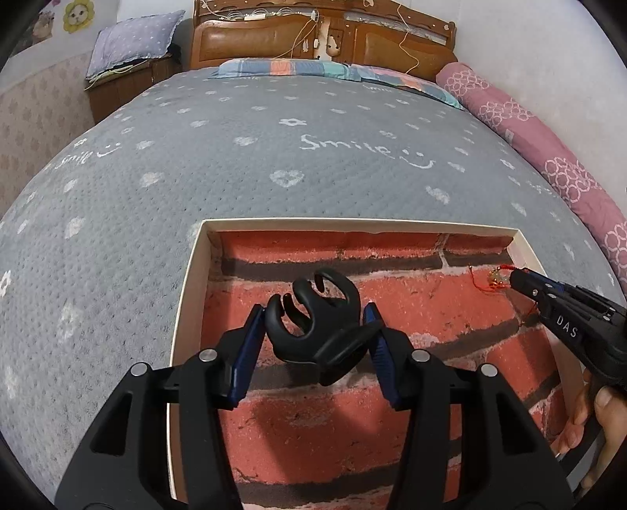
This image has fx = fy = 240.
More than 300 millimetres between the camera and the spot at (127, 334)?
Nope.

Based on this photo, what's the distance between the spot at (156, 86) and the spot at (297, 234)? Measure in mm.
It's about 1234 millimetres.

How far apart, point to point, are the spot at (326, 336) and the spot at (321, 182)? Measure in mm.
I get 220 millimetres.

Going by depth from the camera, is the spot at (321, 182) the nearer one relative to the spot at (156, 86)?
Yep.

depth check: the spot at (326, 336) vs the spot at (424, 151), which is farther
It would be the spot at (424, 151).

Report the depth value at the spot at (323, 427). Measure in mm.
Maybe 113 millimetres.

